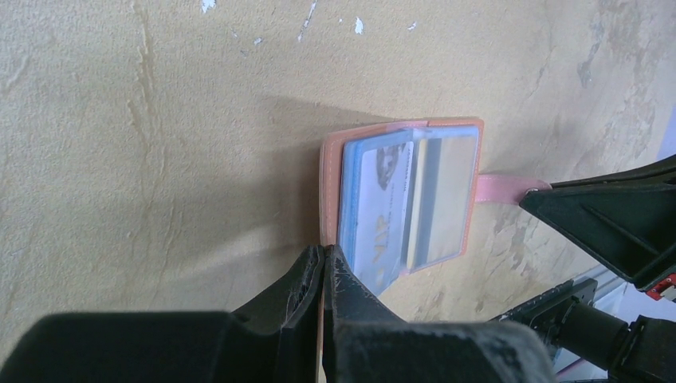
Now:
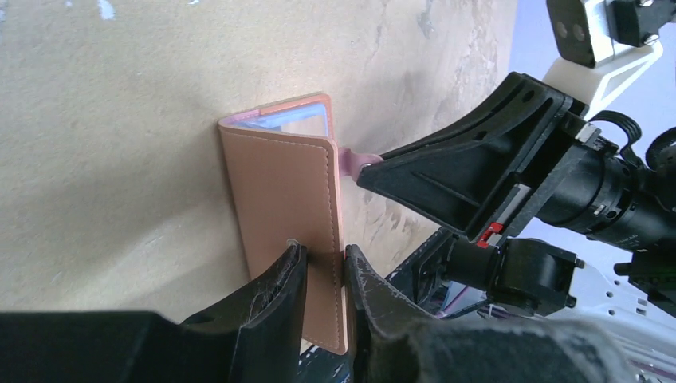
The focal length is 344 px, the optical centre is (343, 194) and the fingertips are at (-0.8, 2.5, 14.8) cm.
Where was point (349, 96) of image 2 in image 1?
[503, 128]
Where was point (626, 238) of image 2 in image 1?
out of view
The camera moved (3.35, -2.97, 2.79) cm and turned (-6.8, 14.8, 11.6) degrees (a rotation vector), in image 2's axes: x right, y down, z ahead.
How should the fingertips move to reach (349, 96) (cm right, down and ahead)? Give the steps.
In image 1: (503, 128)
Lens distortion: small
Without the rotation = (503, 128) rotated by (6.8, -14.8, -11.6) degrees = (389, 70)
Disparity in x = 389 - 349 = 40 px
Pixels from centre = 389 - 343 = 46 px
Depth = (focal length * move right - pixels from centre * move ahead) / disparity = (344 * 3.35 - 46 * 2.79) / 40 = (1152.4 - 128.34) / 40 = 1024.06 / 40 = 25.6 cm
Right of the camera = (x - centre x) * depth / focal length = (349 - 343) * 25.6 / 344 = 0.4 cm
Down from the camera = (y - centre y) * depth / focal length = (96 - 194) * 25.6 / 344 = -7.3 cm
Offset = (right, down, depth) - fingertips = (0.4, -7.3, 25.6) - (-0.8, 2.5, 14.8) = (1.2, -9.8, 10.8) cm
If I closed now, would that point be between the fingertips? no
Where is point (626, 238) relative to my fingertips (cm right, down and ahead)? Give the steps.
In image 1: out of view, so can't triangulate
Depth: about 22.3 cm
Right of the camera: about 18.6 cm
Down from the camera: about 2.9 cm
Offset = (right, down, depth) - fingertips = (18.6, 2.9, 22.3) - (-0.8, 2.5, 14.8) = (19.4, 0.4, 7.5) cm
If I closed now, would that point be between the fingertips? no
